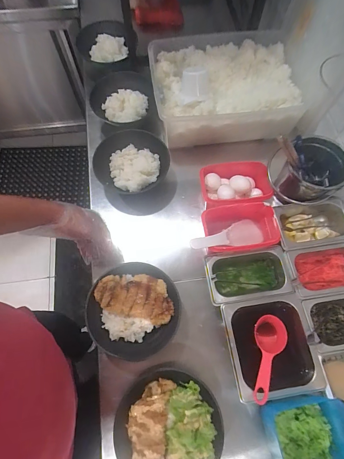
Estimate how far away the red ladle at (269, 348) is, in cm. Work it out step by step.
Edge pixels: (267, 314), (265, 403)
Physical size ≈ 17.0 cm
Size in the image = √((267 − 265)² + (403 − 314)²) = 89 px
Focal length ≈ 270 px
Depth = focal length × physical size ÷ size in the image = 270 × 17.0 ÷ 89 = 51.6 cm
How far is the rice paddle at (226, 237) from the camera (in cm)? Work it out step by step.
Edge pixels: (190, 242), (261, 232)
Physical size ≈ 16.2 cm
Size in the image = √((261 − 190)² + (242 − 232)²) = 72 px
Depth = focal length × physical size ÷ size in the image = 270 × 16.2 ÷ 72 = 60.8 cm
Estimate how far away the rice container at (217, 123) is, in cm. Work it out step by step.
Edge pixels: (160, 118), (303, 103)
Physical size ≈ 39.1 cm
Size in the image = √((303 − 160)² + (118 − 103)²) = 144 px
Depth = focal length × physical size ÷ size in the image = 270 × 39.1 ÷ 144 = 73.3 cm
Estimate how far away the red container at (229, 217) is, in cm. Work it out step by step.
Edge pixels: (204, 233), (277, 224)
Physical size ≈ 16.9 cm
Size in the image = √((277 − 204)² + (233 − 224)²) = 74 px
Depth = focal length × physical size ÷ size in the image = 270 × 16.9 ÷ 74 = 61.7 cm
